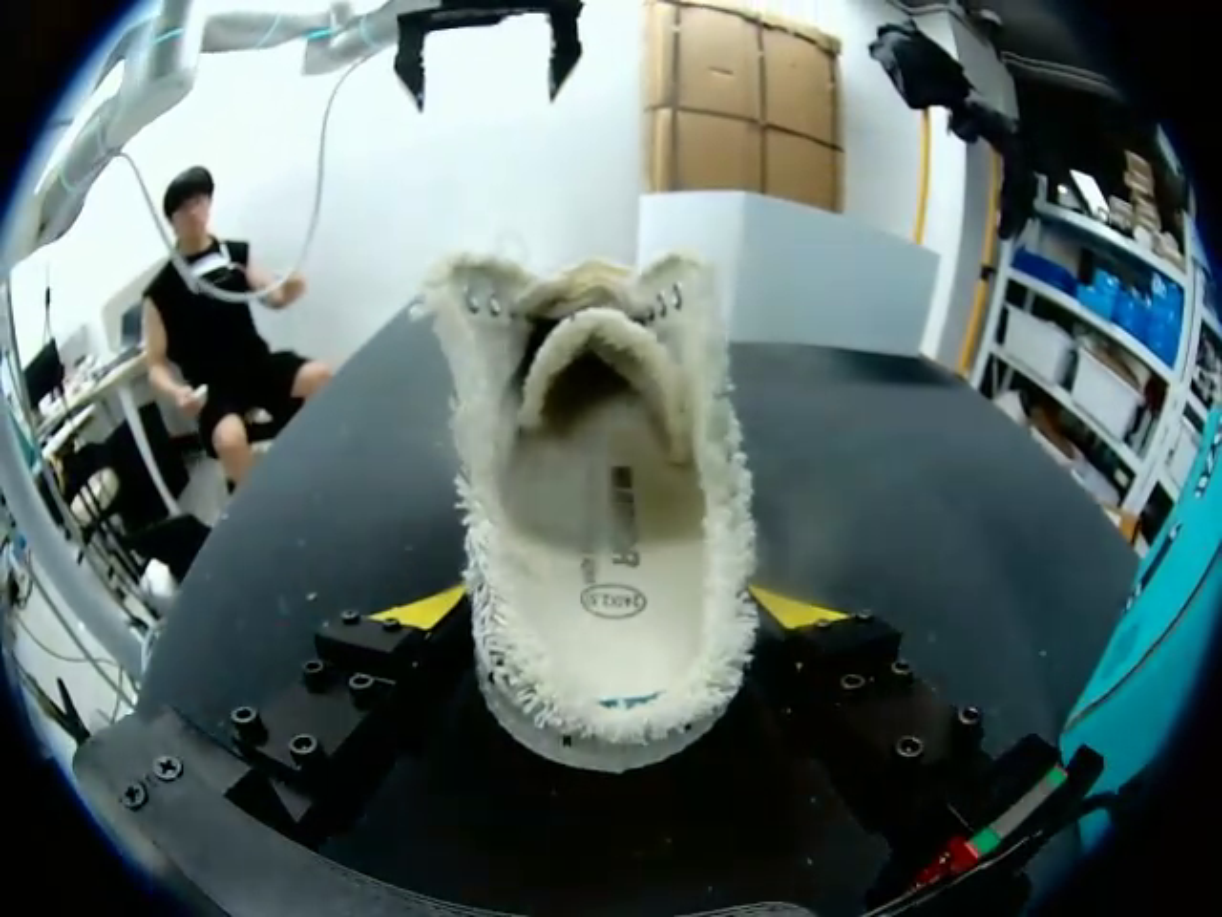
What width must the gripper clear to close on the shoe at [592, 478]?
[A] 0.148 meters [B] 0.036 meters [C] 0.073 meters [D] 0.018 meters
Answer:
[C]
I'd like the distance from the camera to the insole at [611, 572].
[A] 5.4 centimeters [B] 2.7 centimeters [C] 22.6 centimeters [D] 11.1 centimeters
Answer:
[D]
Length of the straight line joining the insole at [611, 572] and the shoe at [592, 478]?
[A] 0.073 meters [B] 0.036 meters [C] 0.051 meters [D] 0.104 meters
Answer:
[B]
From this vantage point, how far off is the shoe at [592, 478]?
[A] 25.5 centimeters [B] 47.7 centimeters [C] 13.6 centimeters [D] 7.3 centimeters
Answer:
[C]
